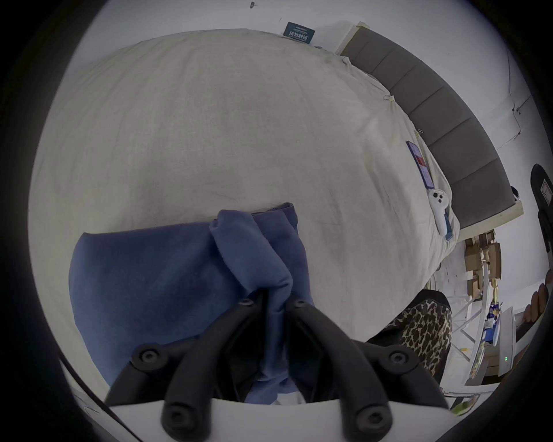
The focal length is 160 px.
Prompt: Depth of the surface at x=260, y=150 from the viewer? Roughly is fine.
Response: It's roughly 7 inches from the lens.

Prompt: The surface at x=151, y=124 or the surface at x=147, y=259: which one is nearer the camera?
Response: The surface at x=147, y=259 is closer.

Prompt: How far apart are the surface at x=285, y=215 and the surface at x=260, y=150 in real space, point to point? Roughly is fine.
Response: 3 inches

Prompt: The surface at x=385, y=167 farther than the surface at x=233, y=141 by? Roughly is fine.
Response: Around 4 inches deeper.

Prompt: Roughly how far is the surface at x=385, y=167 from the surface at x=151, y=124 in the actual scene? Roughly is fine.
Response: Best guess: 16 inches.

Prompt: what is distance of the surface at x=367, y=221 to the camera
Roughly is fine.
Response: Somewhere near 8 inches.

